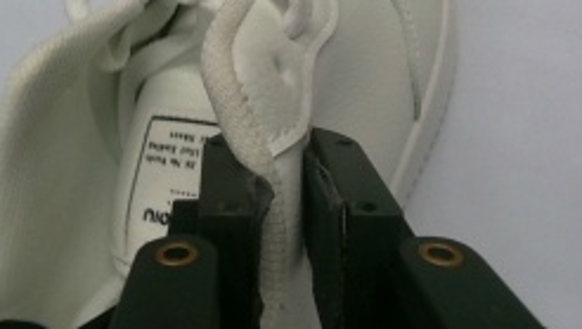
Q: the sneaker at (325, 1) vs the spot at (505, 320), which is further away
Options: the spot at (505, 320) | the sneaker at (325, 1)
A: the sneaker at (325, 1)
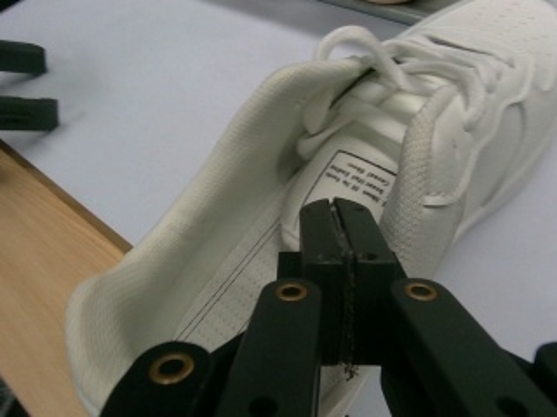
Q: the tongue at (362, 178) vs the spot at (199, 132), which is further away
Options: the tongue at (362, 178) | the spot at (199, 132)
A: the spot at (199, 132)
